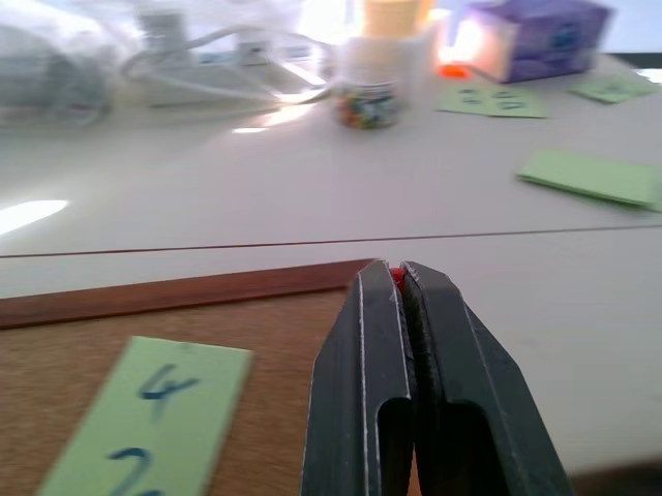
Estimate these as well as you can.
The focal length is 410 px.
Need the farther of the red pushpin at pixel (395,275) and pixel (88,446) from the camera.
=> pixel (88,446)
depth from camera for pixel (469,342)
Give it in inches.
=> 2.6
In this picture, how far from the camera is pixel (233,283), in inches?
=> 7.7
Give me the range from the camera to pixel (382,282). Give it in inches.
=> 3.3
